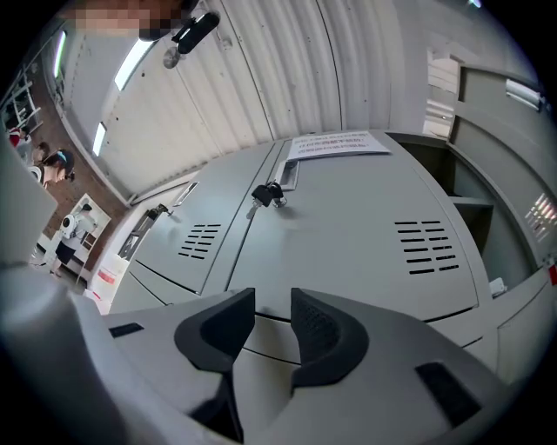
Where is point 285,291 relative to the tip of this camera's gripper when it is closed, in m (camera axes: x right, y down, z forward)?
(0.014, 0.008, 0.003)

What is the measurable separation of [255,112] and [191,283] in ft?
5.092

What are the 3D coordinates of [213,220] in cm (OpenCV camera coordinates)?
(-10.6, -0.4, 20.7)

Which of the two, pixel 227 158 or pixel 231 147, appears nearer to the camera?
pixel 227 158

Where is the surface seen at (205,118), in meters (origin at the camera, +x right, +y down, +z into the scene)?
(-0.825, -1.204, 1.172)

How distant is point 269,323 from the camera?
3.76 inches

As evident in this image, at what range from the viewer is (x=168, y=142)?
141.4 cm

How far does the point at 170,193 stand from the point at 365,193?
2745 millimetres

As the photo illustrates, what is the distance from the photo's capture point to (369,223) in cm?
12.6

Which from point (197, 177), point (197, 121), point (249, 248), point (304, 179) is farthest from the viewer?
point (197, 121)

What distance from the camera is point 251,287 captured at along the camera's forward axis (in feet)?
0.396

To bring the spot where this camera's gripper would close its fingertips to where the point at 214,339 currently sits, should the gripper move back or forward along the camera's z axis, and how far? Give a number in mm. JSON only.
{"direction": "back", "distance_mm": 53}

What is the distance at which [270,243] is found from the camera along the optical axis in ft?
0.485

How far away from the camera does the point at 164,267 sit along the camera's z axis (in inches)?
6.75

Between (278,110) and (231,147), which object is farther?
(231,147)

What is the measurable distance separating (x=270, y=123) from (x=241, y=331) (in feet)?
5.163

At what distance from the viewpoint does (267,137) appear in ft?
4.313

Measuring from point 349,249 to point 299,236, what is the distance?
0.053m

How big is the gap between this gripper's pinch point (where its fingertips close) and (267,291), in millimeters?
13

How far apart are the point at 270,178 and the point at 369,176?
6.63 inches

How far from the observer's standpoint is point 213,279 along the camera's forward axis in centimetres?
13.7

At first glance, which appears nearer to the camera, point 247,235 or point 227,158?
point 247,235

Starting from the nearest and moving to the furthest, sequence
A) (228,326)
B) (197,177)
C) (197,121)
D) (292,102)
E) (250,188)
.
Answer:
(228,326)
(250,188)
(197,177)
(292,102)
(197,121)

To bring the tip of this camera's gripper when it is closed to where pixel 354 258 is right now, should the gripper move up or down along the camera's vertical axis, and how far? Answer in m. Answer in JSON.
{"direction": "up", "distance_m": 0.020}

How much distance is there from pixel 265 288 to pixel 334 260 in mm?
70

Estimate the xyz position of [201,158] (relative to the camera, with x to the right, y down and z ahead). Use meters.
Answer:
(-1.093, -0.927, 1.634)

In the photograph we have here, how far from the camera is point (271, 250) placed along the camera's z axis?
0.141 m
